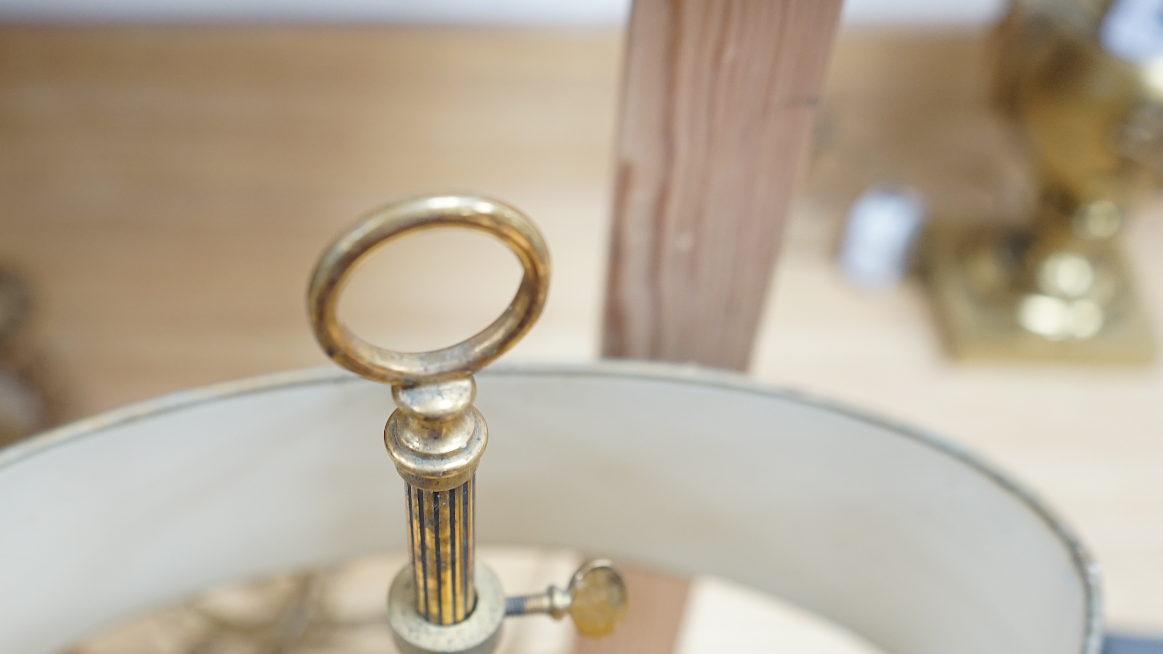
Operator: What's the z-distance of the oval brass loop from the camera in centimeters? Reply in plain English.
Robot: That's 42.1 cm.
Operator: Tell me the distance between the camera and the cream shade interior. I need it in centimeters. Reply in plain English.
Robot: Maybe 58.5 cm.
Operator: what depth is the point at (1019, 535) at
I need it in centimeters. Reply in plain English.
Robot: 52.2 cm from the camera.
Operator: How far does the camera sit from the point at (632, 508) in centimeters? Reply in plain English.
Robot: Estimated at 59.1 cm.
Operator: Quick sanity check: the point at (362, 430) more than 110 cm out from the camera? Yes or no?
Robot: No.
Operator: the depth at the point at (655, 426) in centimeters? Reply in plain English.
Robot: 55.6 cm or so.
